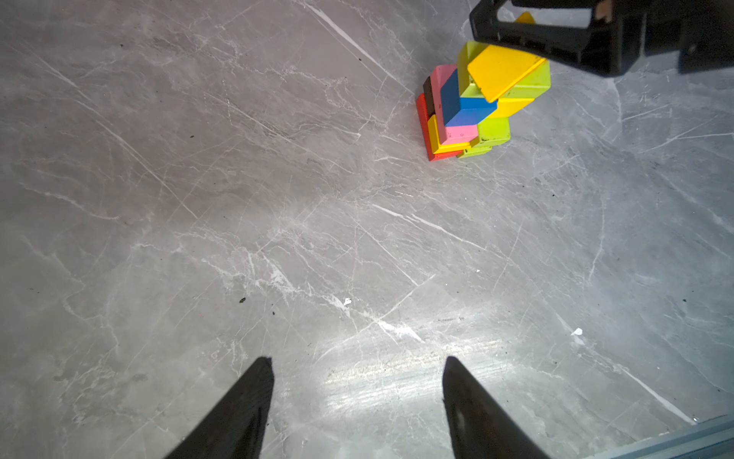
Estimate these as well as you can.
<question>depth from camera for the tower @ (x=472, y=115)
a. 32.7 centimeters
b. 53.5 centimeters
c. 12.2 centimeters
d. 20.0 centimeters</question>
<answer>d</answer>
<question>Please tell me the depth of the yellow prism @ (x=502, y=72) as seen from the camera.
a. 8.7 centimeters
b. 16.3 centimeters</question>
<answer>b</answer>
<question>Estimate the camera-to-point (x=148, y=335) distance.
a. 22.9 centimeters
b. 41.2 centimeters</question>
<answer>a</answer>
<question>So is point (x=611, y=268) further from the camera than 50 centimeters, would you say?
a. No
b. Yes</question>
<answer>a</answer>
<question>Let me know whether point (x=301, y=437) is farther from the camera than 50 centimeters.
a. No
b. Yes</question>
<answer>a</answer>
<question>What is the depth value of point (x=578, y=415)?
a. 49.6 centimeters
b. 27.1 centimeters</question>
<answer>b</answer>
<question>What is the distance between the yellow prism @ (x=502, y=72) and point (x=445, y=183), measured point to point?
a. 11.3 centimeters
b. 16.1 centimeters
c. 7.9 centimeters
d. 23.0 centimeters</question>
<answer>a</answer>
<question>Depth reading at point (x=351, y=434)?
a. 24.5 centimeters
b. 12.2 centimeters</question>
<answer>a</answer>
